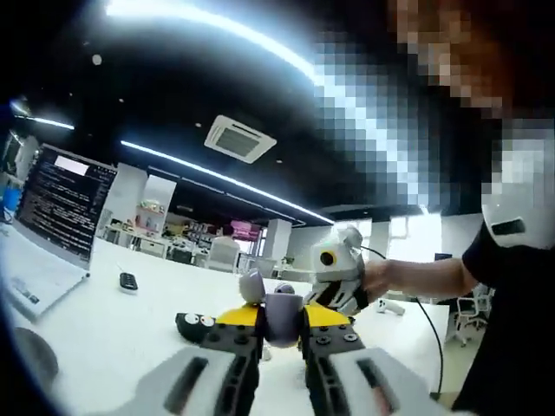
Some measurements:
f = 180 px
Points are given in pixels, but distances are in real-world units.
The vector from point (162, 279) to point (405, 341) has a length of 71 centimeters.
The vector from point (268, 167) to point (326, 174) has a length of 116 centimeters.
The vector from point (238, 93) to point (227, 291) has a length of 221 centimeters.
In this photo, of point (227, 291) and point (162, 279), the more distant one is point (227, 291).
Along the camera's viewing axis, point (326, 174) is 345 centimeters out.
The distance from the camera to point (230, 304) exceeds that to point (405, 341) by 19 centimeters.
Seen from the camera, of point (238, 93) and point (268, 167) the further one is point (268, 167).
